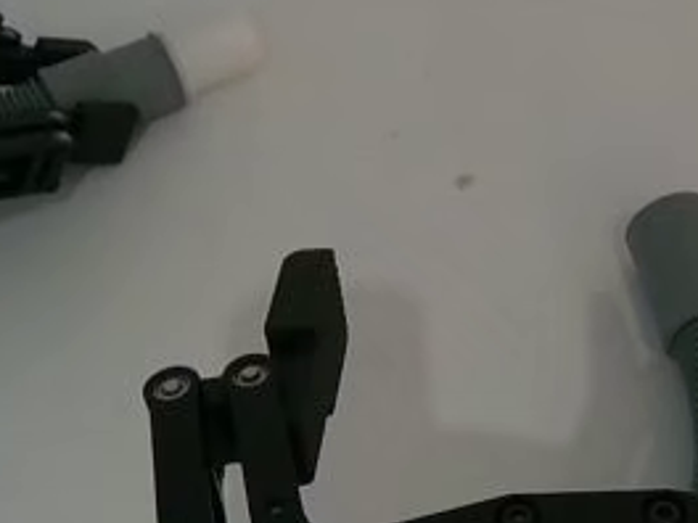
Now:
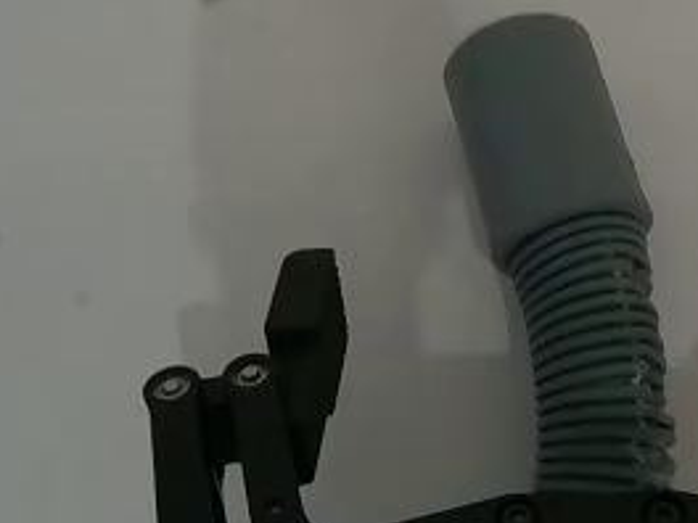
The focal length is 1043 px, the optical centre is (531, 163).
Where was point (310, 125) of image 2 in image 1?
[525, 261]
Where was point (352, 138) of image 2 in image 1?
[552, 270]
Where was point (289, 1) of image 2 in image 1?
[509, 185]
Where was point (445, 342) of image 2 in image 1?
[615, 398]
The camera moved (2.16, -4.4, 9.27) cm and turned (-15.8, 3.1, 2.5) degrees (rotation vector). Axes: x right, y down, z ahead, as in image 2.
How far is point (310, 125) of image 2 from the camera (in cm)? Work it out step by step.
Same point in image 1: (525, 261)
Lens distortion: small
Without the rotation = (525, 261) rotated by (15.8, -3.1, -2.5) degrees = (466, -28)
Shift in x = 466 - 310 = 156 px
Pixels from centre = 466 - 531 = -65 px
Depth = (focal length · move right - pixels from centre · move ahead) / shift = (1043 · 2.16 - (-65) · 9.27) / 156 = (2252.88 - (-602.55)) / 156 = 2855.43 / 156 = 18.3 cm
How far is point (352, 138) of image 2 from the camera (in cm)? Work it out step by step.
Same point in image 1: (552, 270)
Lens distortion: small
Without the rotation = (552, 270) rotated by (15.8, -3.1, -2.5) degrees = (493, -20)
Shift in y = -20 - 138 = -158 px
Pixels from centre = -20 - 163 = -183 px
Depth = (focal length · move down - pixels from centre · move ahead) / shift = (1043 · (-4.4) - (-183) · 9.27) / (-158) = (-4589.2 - (-1696.41)) / (-158) = -2892.79 / (-158) = 18.3 cm
